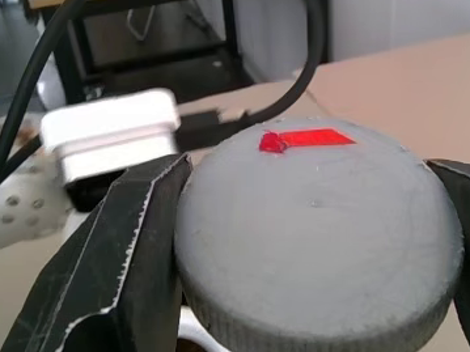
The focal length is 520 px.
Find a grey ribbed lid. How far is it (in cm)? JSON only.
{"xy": [320, 254], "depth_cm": 7.7}
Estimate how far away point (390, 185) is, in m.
0.090
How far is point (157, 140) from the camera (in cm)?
22.2
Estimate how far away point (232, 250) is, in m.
0.079
